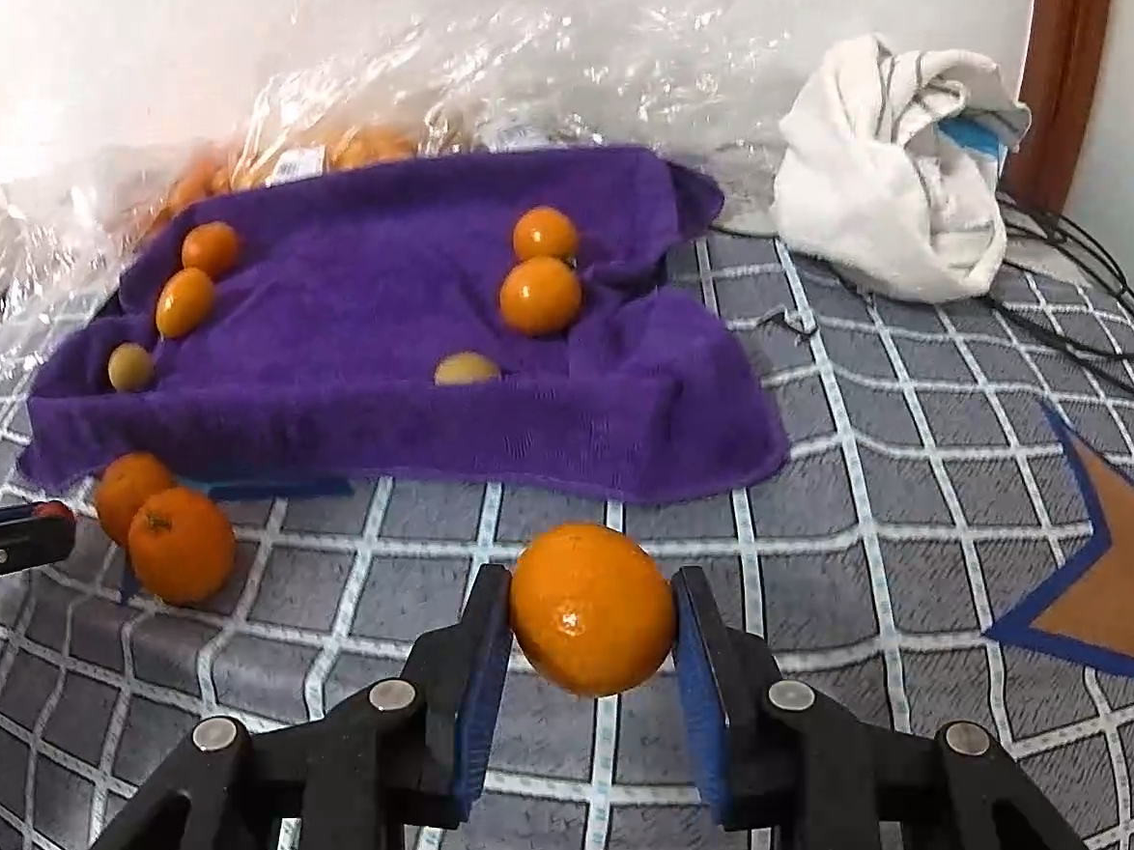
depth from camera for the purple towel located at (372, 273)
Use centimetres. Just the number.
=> 30.2
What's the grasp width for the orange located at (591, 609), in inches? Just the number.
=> 1.2
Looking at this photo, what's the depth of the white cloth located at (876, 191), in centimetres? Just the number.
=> 23.7
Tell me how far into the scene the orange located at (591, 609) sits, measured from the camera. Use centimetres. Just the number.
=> 10.2
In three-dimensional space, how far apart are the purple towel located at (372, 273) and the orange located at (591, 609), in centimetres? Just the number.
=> 26.1
